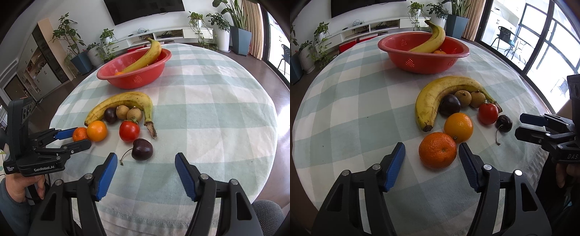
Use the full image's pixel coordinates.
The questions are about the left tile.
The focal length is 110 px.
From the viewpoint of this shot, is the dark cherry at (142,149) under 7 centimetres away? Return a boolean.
false
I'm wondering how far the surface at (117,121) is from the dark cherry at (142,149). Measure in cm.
9 centimetres
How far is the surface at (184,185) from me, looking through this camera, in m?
0.08 metres
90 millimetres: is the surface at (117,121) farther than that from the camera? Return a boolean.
true
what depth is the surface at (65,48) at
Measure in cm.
176 centimetres
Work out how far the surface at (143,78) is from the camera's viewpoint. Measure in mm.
215 millimetres
